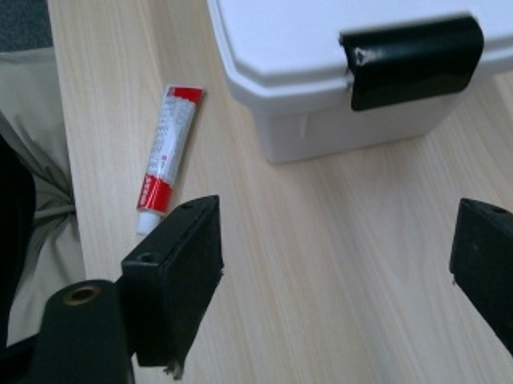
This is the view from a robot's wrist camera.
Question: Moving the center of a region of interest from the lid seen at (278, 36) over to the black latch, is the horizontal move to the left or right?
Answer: Right.

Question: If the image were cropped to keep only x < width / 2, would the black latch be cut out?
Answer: Yes.

